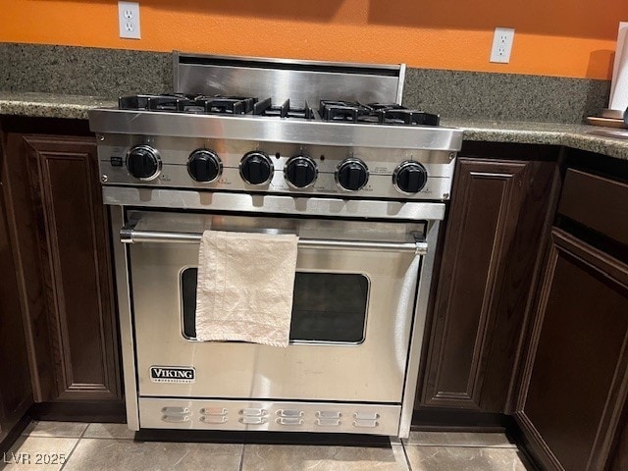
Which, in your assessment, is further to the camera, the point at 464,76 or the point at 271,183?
the point at 464,76

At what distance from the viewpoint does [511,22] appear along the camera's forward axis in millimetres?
1493

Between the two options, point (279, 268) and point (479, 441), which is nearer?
point (279, 268)

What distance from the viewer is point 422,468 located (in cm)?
128

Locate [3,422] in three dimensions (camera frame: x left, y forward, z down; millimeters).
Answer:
(770, 1159, 463)

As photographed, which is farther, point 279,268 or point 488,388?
point 488,388

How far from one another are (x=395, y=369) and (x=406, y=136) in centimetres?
61

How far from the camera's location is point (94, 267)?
118 cm

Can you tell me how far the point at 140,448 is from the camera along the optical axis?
1.29m

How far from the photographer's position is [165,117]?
3.20 feet

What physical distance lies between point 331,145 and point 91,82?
2.99 ft

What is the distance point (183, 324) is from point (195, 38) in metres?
0.90

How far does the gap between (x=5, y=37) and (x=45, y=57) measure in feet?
0.44

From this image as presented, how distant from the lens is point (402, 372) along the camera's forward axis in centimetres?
123

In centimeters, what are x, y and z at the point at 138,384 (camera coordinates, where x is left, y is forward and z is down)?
(46, 123, 39)

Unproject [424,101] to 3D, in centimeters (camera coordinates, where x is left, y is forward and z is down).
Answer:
(-36, 152, -44)

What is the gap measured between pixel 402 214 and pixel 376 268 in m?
0.15

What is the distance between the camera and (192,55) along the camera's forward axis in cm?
143

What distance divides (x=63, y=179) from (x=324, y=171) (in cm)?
62

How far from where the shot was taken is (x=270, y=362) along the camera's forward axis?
1.21m

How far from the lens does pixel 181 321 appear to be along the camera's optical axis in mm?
1164
